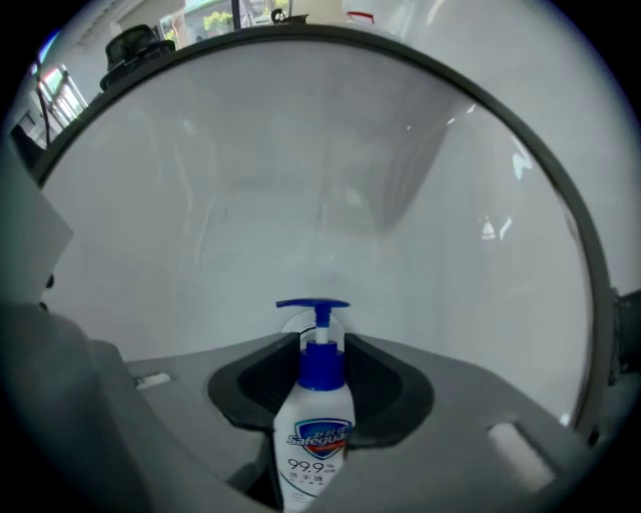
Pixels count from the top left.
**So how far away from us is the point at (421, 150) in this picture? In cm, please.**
10.2 cm

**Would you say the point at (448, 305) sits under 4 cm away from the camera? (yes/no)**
no

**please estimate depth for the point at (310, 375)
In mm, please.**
81 mm

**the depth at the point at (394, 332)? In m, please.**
0.132 m

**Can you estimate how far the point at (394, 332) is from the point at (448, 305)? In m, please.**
0.060 m

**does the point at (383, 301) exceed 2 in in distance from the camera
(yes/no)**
yes

